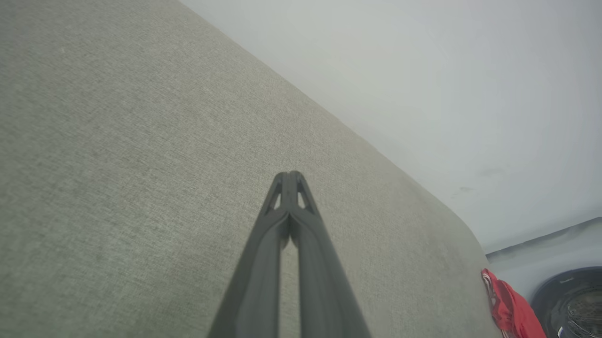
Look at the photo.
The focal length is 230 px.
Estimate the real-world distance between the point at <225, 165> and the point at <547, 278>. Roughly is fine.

Best guess: 132 centimeters.

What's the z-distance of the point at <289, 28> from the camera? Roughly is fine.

The point at <289, 28> sits about 55 centimeters away.

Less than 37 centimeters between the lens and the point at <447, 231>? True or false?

false

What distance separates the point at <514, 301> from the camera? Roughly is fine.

The camera is 41 centimeters from the point at <514, 301>.

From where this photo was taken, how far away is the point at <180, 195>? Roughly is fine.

Around 18 centimeters.

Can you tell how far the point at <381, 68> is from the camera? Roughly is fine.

The depth is 58 centimeters.

